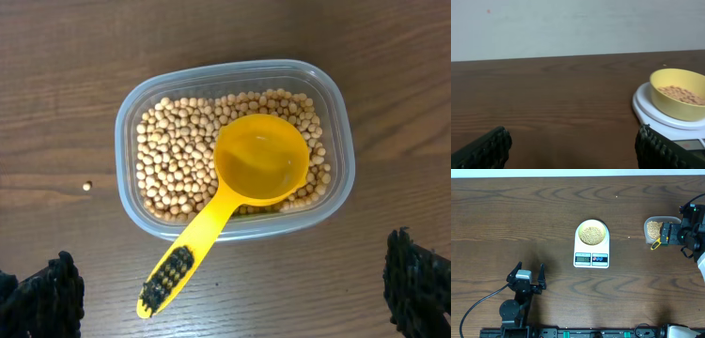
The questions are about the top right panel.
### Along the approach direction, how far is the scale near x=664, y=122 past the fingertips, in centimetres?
15.1 centimetres ahead.

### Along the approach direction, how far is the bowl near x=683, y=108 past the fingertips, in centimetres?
14.0 centimetres ahead.

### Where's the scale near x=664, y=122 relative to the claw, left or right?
I'm going with right.

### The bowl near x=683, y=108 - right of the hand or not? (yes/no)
Yes.

